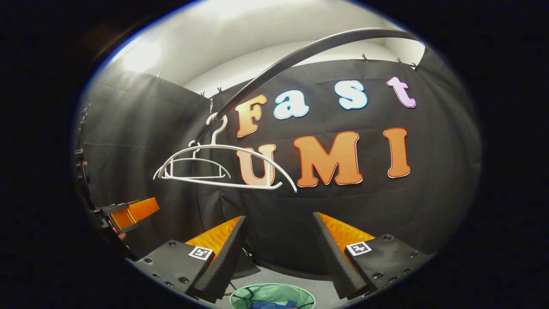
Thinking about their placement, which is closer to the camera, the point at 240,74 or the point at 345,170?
the point at 345,170

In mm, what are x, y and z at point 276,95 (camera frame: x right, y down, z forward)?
(6, -508, 885)

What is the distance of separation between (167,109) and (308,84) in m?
1.069

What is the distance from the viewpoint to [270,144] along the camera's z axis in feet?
2.925

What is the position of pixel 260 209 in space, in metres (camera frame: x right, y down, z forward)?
(-0.111, 0.422, 0.909)

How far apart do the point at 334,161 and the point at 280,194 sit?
0.409 metres

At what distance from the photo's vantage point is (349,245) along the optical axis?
0.229ft

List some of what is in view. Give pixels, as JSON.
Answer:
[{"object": "grey floor", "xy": [291, 279]}, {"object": "rail", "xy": [300, 51]}, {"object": "pale green hamper", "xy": [274, 293]}]

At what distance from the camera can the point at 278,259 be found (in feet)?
2.624

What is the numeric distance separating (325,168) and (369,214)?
16.81 inches

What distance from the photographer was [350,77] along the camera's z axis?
0.652 metres

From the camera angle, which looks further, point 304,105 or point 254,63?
point 254,63

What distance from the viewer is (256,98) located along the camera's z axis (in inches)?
37.99

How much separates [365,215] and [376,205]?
0.093 m

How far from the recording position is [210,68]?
146.5 cm

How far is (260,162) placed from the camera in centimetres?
92.7

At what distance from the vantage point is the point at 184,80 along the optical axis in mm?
1449

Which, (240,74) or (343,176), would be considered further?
(240,74)
